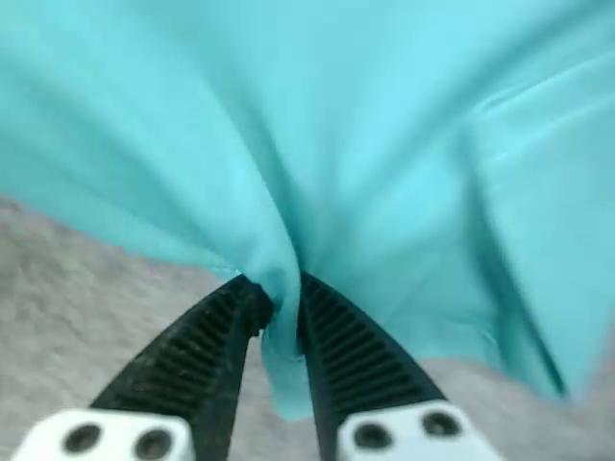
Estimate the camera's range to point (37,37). Measured from the camera, point (37,37) is 110 mm away.
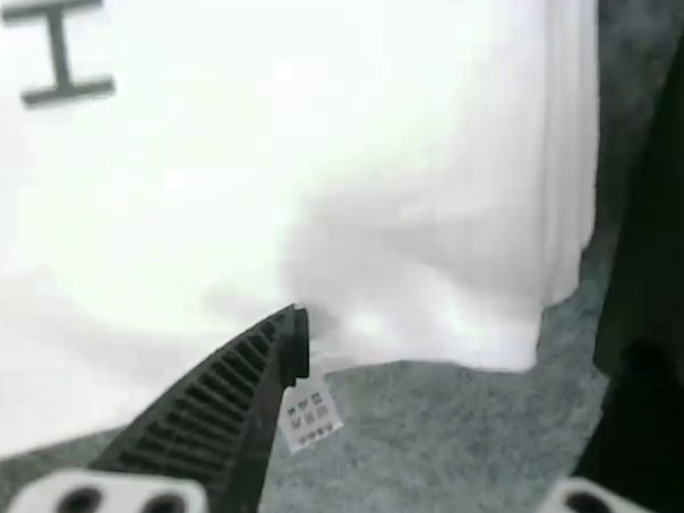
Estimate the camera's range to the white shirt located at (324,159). Measured from the camera, the white shirt located at (324,159) is 115 mm away.
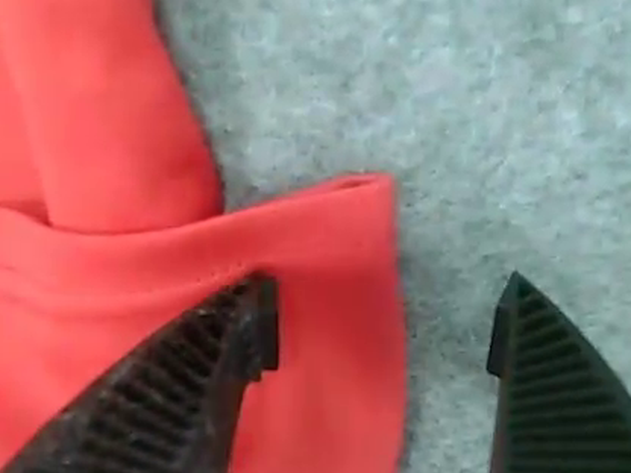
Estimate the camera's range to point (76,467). Measured from the camera, point (76,467) is 86 mm away.
